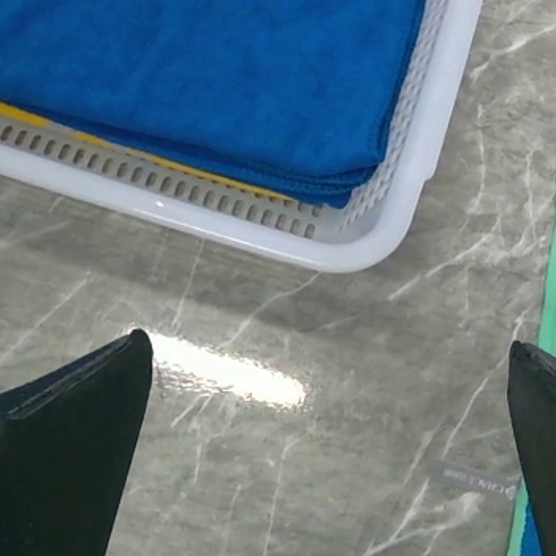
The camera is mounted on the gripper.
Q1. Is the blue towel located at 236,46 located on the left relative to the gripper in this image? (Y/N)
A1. Y.

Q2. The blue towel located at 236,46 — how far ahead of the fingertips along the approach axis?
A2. 25.0 cm.

